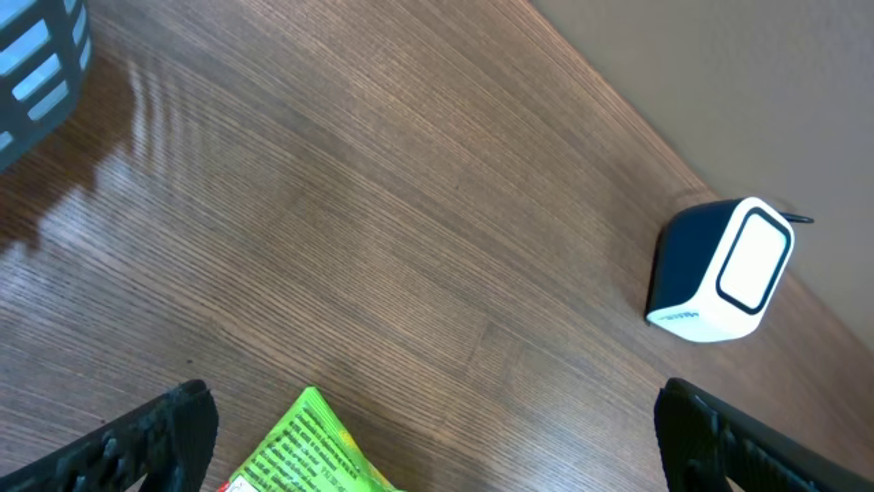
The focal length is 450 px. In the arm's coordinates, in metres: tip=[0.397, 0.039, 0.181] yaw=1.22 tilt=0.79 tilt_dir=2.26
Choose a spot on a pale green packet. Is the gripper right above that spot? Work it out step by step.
Pale green packet: pixel (307, 458)
Spot straight below the gripper: (286, 360)
Gap right in the picture ≈ 0.009 m
Gap up in the picture ≈ -0.048 m
Picture right, in the arm's axes = (cos(yaw), sin(yaw)) = (cos(1.22), sin(1.22)) = (0.344, 0.939)
Picture up, in the arm's axes = (-sin(yaw), cos(yaw)) = (-0.939, 0.344)
Move = gap right · picture right + gap up · picture up = 0.009 · (0.344, 0.939) + (-0.048) · (-0.939, 0.344) = (0.048, -0.008) m
Target = tip + move = (0.397, 0.039) + (0.048, -0.008) = (0.445, 0.031) m
Length of the move = √(0.048² + (-0.008)²) = 0.049 m
Lined up (within 0.02 m)? 0.049 ≥ 0.02, so no
